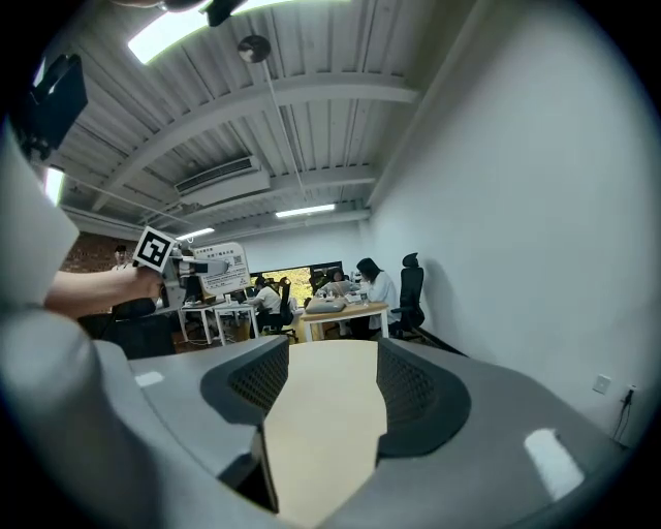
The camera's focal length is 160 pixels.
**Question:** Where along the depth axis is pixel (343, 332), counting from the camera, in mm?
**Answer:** Roughly 2302 millimeters

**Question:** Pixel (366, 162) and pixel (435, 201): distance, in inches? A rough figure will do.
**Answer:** Roughly 64 inches

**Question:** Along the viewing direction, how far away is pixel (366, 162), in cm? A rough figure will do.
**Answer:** Roughly 245 centimeters

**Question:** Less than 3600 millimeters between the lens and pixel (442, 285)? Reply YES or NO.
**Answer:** YES

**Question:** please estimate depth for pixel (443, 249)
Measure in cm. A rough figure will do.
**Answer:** Roughly 139 centimeters

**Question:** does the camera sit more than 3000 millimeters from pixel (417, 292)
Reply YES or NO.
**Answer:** NO

